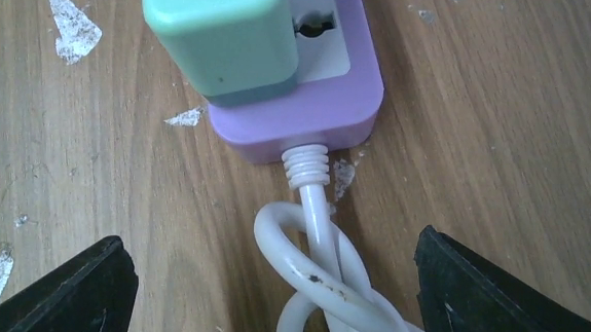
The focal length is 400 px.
To come in line with the stationary gripper, must the mint-green USB plug move to the left? Yes or no?
Answer: No
To withdraw sideways from the socket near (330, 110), should the gripper move to the left or to the right?
Answer: Left
To get the mint-green USB plug over to the socket, would it have to move closer to the camera or farther from the camera?
Answer: Farther
To place the mint-green USB plug at the socket, would a person move it down or up in the picture?
Answer: Down
